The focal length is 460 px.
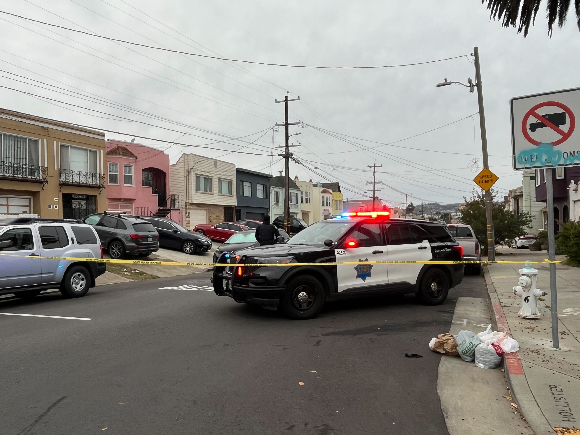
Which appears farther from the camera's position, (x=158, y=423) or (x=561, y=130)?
(x=561, y=130)

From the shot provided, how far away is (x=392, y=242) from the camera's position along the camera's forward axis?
854 cm

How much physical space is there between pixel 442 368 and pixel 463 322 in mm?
2582

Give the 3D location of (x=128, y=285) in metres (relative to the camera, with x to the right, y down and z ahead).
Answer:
(-4.61, 1.95, 13.02)

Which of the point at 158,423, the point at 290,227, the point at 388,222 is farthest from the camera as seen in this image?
the point at 290,227

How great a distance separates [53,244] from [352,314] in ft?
22.2

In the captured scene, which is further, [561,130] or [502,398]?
[561,130]

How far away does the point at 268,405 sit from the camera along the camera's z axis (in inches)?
162

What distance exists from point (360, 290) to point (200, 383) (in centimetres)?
397

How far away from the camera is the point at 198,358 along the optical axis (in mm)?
5434

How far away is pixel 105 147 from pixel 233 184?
48.9 feet

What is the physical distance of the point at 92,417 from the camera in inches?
150

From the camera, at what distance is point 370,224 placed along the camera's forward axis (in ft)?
27.6

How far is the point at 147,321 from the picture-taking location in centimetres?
748

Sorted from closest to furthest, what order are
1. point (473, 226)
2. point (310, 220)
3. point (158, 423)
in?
1. point (158, 423)
2. point (473, 226)
3. point (310, 220)

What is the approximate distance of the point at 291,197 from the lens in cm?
5612

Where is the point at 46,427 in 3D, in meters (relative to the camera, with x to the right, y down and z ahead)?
(-1.95, 1.68, 3.65)

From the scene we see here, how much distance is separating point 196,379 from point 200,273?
12391mm

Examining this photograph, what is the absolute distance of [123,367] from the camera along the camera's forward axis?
5113 mm

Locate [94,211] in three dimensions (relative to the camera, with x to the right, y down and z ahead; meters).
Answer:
(-10.94, -0.33, 25.50)

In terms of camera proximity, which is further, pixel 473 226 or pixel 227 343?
pixel 473 226

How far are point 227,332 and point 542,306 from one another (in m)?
5.51

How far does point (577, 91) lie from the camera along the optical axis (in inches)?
202
